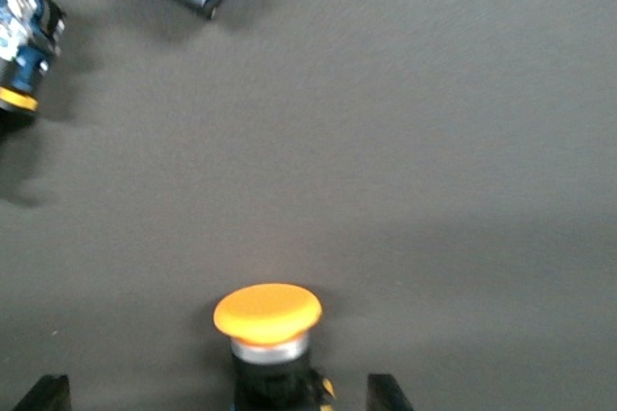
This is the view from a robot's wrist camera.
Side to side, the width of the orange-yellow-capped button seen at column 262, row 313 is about 1.5 inches.
